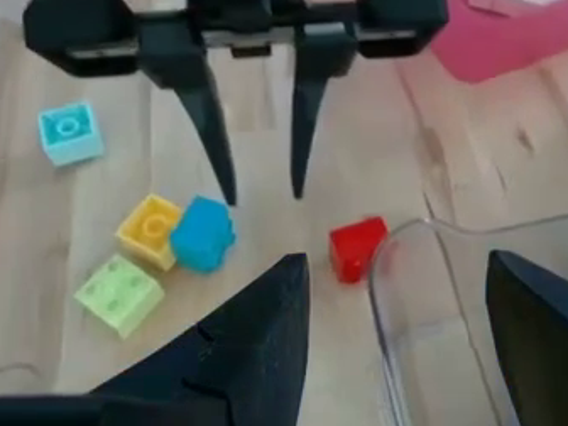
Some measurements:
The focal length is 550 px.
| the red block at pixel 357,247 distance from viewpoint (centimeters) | 30 |
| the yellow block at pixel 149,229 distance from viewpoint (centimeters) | 31 |
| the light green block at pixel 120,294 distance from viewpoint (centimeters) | 29 |
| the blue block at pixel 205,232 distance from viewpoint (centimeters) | 30 |
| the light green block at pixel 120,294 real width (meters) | 0.04 |
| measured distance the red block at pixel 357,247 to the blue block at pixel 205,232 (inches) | 3 |
